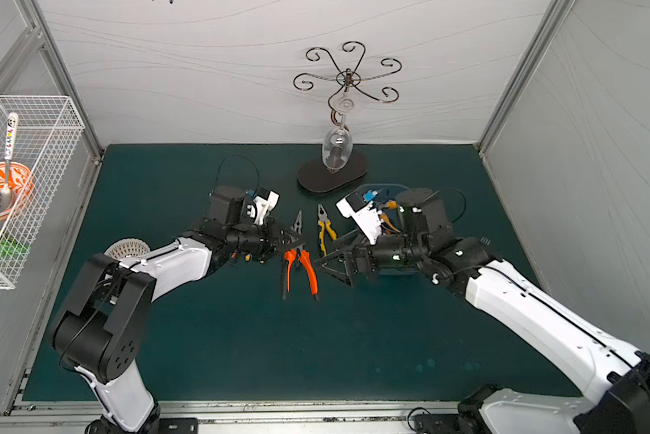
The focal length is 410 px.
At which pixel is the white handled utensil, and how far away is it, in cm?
(7, 193), 68.4 cm
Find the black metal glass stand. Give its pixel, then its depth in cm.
(315, 178), 115.2 cm
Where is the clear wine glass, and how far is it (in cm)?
(338, 146), 98.0 cm
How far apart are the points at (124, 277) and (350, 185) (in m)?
0.75
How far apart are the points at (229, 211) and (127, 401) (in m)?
0.33
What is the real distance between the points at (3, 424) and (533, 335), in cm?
92.2
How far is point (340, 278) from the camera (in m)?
0.69
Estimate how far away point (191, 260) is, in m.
0.62
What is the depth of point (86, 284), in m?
0.50
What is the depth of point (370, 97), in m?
0.90
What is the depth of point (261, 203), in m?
0.86
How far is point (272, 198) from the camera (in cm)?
87.0
